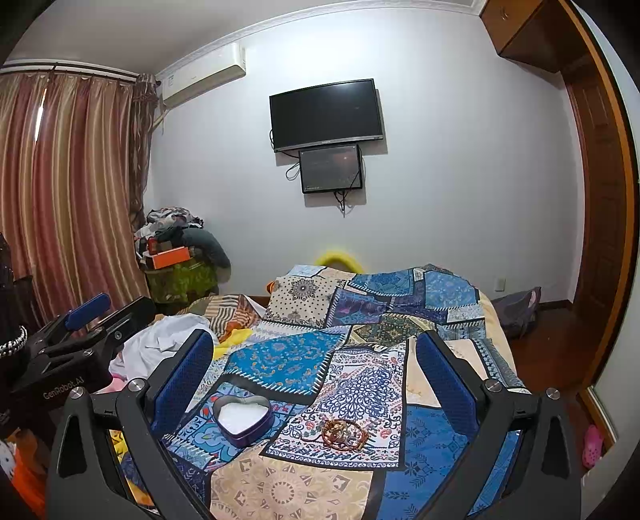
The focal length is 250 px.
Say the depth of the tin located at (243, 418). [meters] about 0.335 meters
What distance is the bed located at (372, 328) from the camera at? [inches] about 25.1 inches
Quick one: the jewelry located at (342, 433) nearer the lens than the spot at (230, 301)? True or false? true
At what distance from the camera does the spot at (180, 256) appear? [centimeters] about 157.7 centimeters
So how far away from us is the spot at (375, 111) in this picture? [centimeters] about 131.4 centimeters
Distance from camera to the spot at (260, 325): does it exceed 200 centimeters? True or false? false
